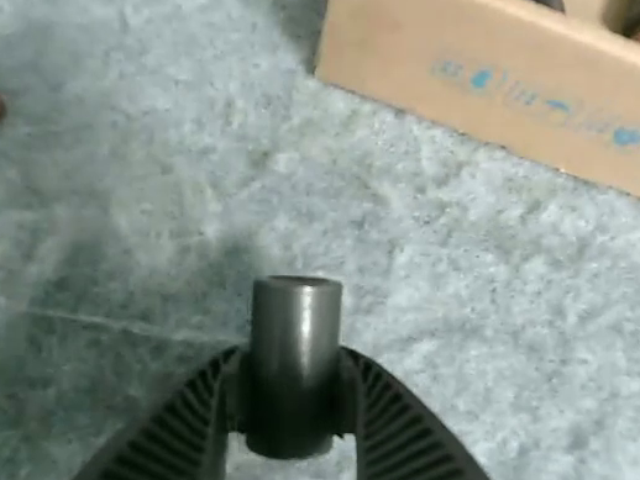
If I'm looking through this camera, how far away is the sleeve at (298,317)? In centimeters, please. approximately 11.4 cm
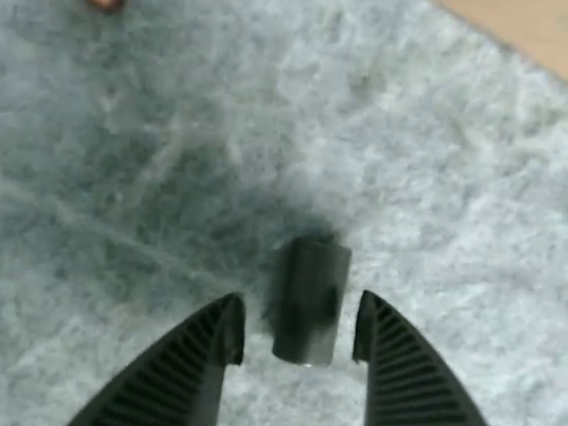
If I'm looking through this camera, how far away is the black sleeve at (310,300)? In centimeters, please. approximately 12.2 cm
